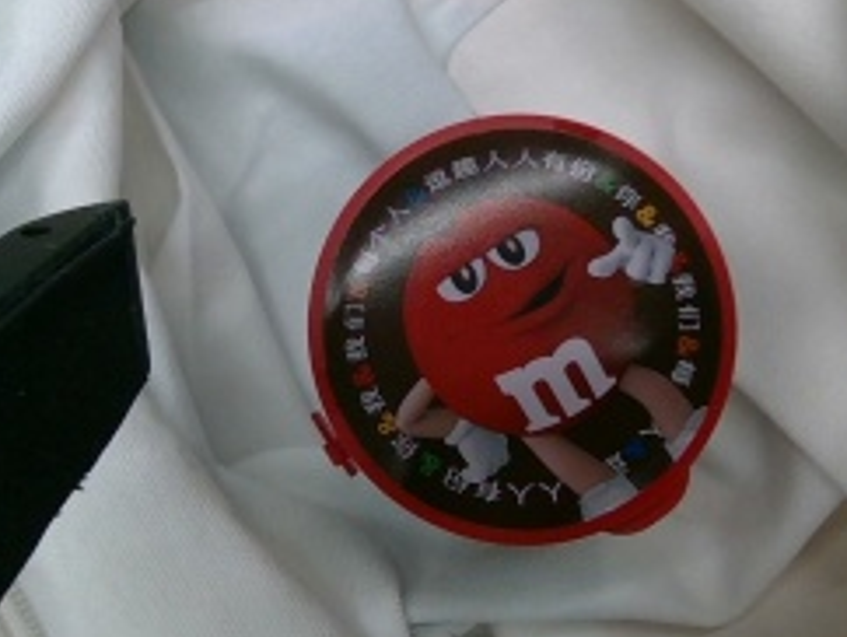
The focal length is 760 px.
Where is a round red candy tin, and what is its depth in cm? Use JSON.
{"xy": [519, 323], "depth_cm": 11.1}
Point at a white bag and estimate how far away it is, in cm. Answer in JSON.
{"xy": [148, 8], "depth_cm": 20.5}
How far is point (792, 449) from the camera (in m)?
0.157
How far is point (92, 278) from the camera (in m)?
0.081
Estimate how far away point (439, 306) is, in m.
0.112
